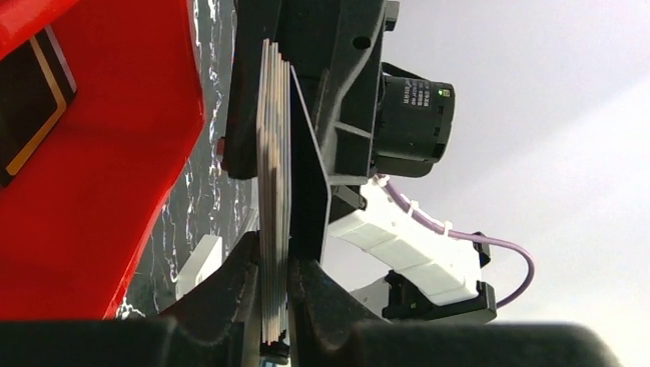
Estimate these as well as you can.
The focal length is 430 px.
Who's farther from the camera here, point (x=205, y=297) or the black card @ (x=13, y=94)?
The black card @ (x=13, y=94) is further away.

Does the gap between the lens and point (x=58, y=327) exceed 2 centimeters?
Yes

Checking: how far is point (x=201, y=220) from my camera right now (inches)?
Somewhere near 21.4 inches.

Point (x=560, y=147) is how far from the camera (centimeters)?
Around 78.3 centimeters.

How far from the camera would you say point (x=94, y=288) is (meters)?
It's 0.167 meters away.

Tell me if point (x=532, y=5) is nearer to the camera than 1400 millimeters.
Yes

